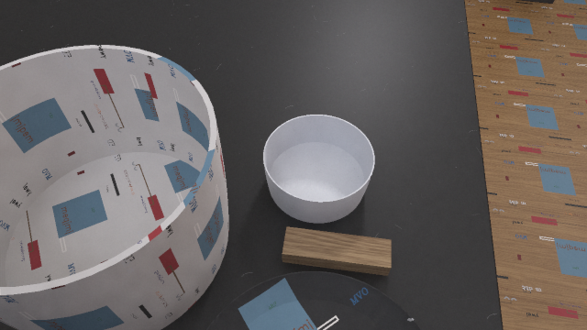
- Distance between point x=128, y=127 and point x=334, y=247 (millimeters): 231 mm
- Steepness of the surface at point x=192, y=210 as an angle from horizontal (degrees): 90°
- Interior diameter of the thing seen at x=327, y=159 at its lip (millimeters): 101 mm
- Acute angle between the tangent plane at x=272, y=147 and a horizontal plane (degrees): 86°
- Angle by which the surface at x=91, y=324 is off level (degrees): 88°
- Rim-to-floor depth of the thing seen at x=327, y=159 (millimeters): 38 mm
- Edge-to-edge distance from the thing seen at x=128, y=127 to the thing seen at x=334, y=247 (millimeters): 50 mm
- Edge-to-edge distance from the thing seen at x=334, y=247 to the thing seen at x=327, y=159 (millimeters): 15 mm
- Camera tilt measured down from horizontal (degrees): 53°
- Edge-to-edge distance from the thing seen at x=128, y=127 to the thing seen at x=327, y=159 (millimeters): 38 mm
